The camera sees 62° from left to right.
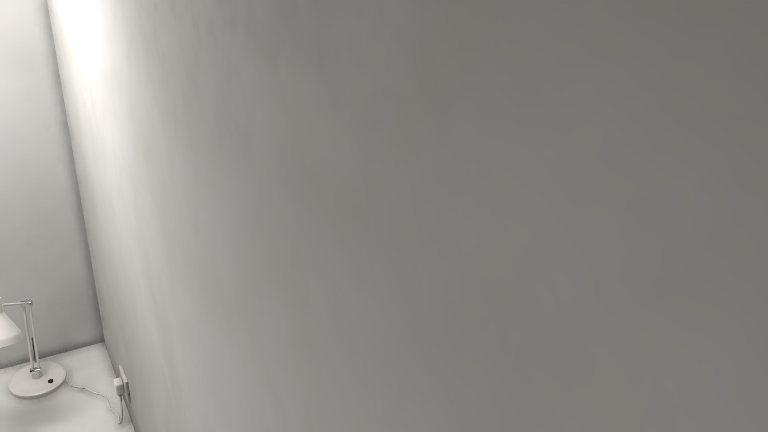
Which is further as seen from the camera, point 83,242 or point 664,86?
point 83,242

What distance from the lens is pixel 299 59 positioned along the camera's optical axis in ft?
1.42

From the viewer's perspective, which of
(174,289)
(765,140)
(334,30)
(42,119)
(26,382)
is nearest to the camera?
(765,140)

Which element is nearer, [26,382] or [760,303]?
[760,303]

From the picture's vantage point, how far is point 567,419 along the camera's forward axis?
27.1 centimetres

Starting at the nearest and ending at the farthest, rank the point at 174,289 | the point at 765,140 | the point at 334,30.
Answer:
the point at 765,140 → the point at 334,30 → the point at 174,289

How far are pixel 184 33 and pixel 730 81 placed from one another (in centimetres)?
58.5

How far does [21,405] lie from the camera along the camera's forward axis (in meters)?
2.00

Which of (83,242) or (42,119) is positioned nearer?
(42,119)

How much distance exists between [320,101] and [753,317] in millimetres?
291

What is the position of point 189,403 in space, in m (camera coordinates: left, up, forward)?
(0.317, -0.306, 1.051)

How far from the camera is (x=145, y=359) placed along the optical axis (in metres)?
1.43

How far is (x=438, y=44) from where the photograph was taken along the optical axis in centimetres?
29.9

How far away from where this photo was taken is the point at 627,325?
0.23m

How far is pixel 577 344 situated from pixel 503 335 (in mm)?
46

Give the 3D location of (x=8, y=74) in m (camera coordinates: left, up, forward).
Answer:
(1.053, 0.397, 1.809)

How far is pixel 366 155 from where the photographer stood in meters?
0.38

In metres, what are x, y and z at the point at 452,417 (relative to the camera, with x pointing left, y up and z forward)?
(-0.037, -0.110, 0.351)

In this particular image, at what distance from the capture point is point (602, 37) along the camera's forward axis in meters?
0.22

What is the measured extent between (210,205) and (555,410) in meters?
0.51

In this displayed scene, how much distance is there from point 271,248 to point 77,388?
1.84 m

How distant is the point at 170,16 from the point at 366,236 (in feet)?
1.43

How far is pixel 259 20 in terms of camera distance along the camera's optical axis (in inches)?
18.94
